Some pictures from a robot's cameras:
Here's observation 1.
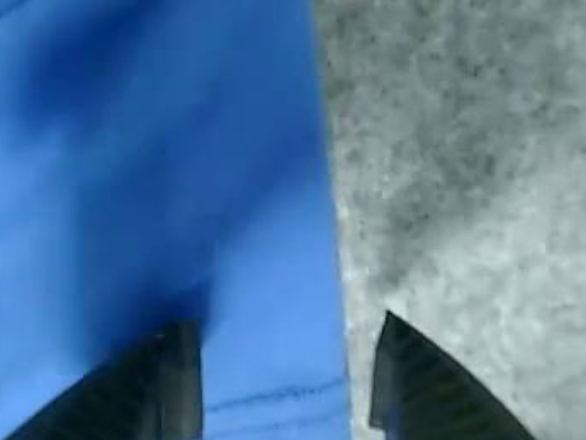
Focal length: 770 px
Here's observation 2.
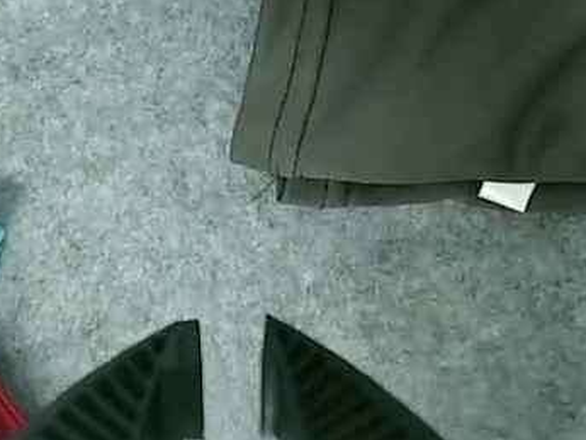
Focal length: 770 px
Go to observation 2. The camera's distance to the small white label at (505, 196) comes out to 21.8 cm.
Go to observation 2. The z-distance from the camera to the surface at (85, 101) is 21.2 cm.
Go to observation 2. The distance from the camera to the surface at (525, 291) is 23.4 cm.
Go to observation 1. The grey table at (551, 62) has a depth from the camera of 12.0 cm.
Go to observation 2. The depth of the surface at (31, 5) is 20.5 cm.
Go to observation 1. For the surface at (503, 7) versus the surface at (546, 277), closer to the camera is the surface at (503, 7).
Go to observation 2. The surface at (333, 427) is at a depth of 10.4 cm.
